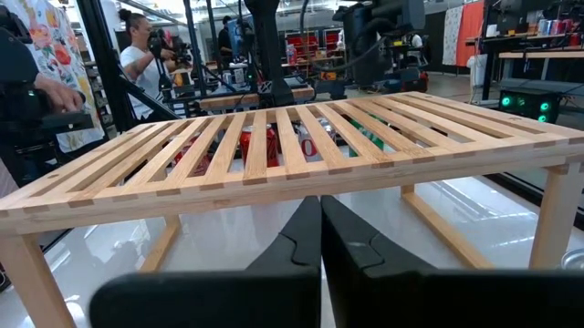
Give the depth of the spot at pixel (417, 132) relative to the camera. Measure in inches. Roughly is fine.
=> 9 inches
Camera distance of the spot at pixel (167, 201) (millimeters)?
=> 170 millimeters
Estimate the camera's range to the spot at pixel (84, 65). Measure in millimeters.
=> 3114 millimeters
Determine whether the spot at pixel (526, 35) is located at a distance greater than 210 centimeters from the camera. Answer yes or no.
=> yes
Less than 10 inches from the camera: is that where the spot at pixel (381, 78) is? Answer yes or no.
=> no
